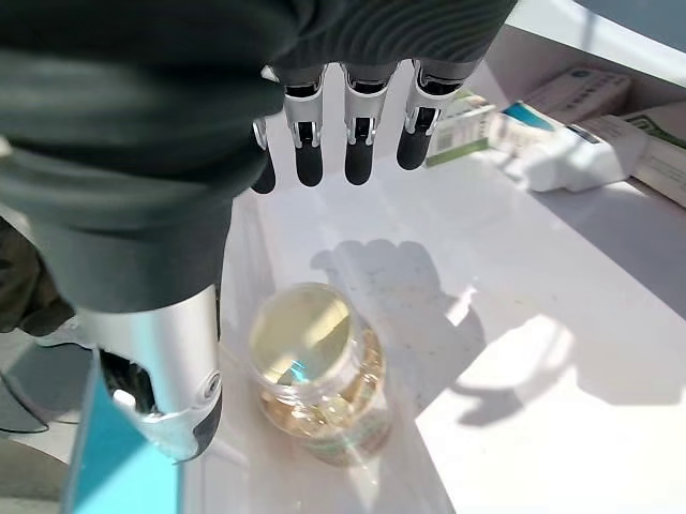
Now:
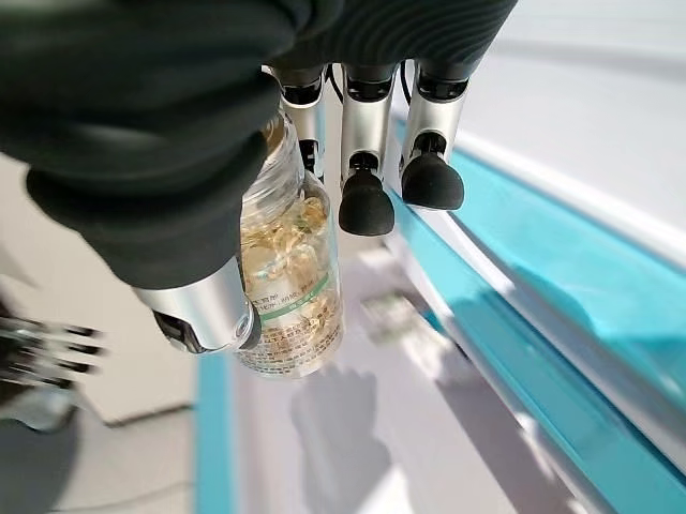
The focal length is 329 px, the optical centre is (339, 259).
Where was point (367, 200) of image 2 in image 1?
moved
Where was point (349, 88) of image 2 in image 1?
on the gripper
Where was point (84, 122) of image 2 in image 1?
on the gripper
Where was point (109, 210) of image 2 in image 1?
on the gripper
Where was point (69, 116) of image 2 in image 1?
on the gripper
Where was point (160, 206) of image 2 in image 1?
on the gripper
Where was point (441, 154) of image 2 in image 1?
on the gripper
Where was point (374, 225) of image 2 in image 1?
moved
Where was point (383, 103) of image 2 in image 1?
on the gripper
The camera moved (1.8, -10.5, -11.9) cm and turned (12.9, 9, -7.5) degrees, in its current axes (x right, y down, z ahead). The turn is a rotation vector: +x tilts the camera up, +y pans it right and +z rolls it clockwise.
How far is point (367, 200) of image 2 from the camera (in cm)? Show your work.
Match in image 1: it moved, so can't triangulate
Depth ≈ 11.9 cm
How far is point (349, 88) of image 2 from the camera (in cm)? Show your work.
Match in image 1: it moves with the camera, so can't triangulate
Depth ≈ 10.7 cm
